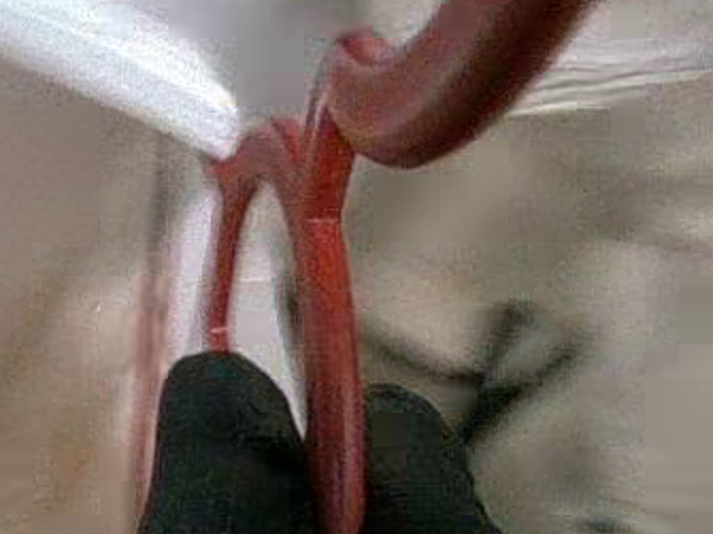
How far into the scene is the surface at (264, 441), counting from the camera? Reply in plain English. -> The estimated depth of the surface at (264, 441) from the camera is 7.4 centimetres.
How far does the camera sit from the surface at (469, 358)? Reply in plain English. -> Measured from the camera, the surface at (469, 358) is 84.1 centimetres away.
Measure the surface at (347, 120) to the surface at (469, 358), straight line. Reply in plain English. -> The real-world distance between the surface at (347, 120) and the surface at (469, 358) is approximately 78.3 centimetres.
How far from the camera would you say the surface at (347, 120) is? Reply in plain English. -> In this image, the depth of the surface at (347, 120) is roughly 7.2 centimetres.
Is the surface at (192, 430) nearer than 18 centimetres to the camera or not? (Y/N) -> Y
